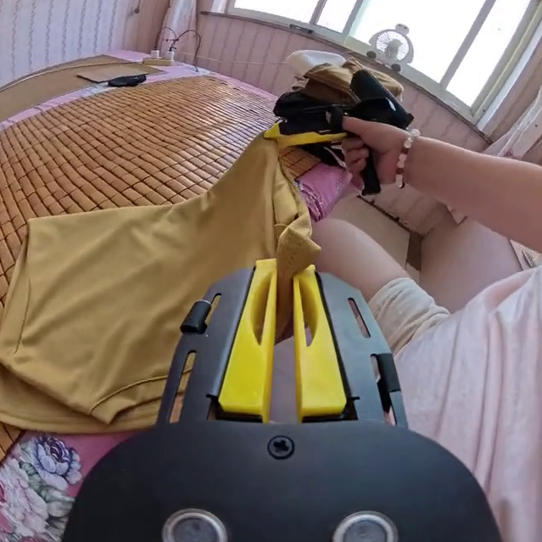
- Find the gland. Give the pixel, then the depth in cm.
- not in view
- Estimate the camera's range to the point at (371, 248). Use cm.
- 39.1cm
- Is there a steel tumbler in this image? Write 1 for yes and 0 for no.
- 0
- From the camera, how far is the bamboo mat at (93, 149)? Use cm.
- 45.1cm
